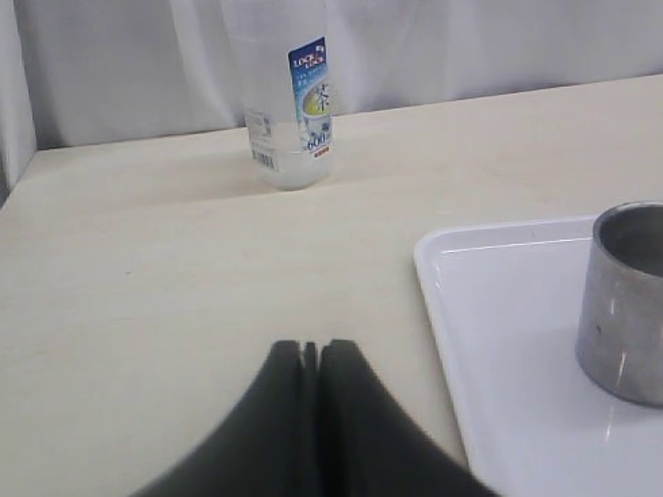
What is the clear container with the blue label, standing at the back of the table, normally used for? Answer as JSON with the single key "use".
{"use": "holding drinks"}

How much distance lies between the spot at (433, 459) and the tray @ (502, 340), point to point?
33.1 cm

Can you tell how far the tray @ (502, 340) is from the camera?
39.4 cm

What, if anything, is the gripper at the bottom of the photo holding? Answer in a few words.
Nothing

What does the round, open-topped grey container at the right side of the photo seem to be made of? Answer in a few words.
Metal

